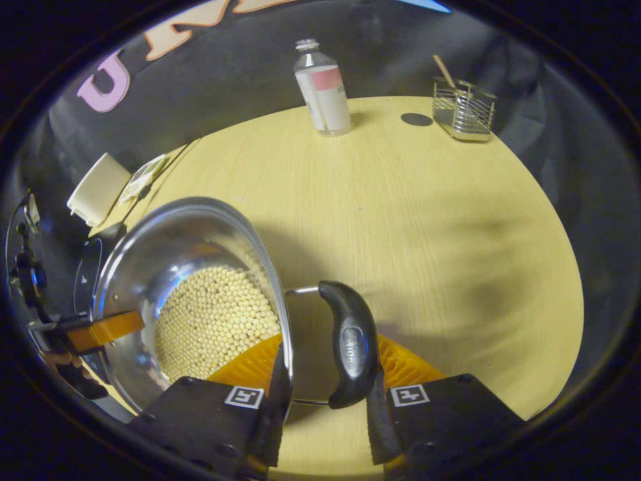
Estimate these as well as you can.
**Question:** The surface at (216,101) and the surface at (497,264): which is further from the camera?
**Answer:** surface at (216,101)

**Question:** How much distance separates the camera from the surface at (453,207) in mm? Just the number.
**Answer:** 192

**Question:** Please identify which of the surface at (314,378) and the surface at (143,260) is nearest the camera.
**Answer:** surface at (314,378)

**Question:** From this vantage point, how far off is the surface at (394,226) in mm? Just the number.
**Answer:** 197

**Question:** Could you tell me how far apart the surface at (453,207) and the surface at (216,101) really are in mm? Just the number.
**Answer:** 544

**Question:** Estimate the distance that separates the surface at (497,264) and the surface at (314,378). In mm, please. Just the number.
**Answer:** 201

